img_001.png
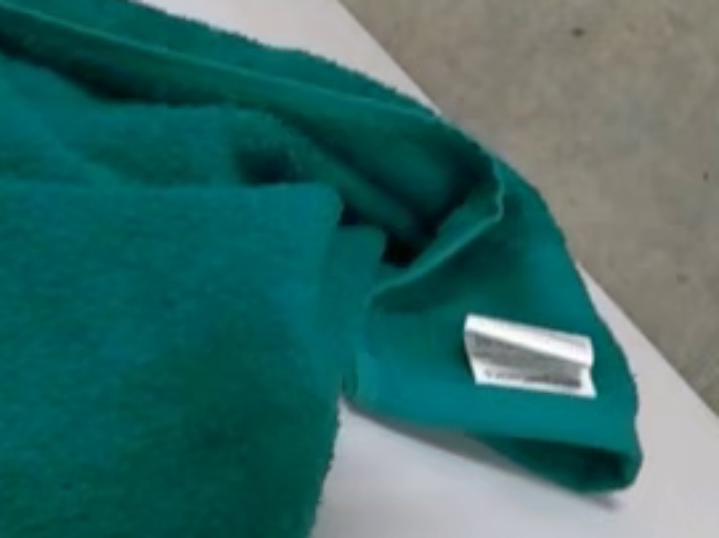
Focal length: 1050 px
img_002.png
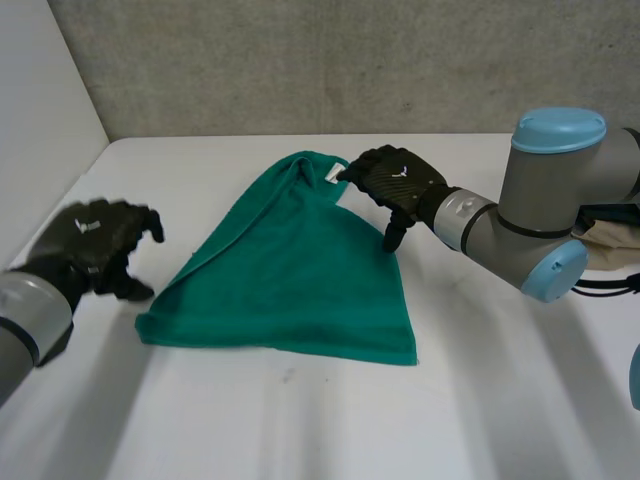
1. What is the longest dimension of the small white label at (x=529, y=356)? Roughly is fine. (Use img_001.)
4 centimetres
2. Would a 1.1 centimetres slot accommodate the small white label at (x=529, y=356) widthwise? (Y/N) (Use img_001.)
N
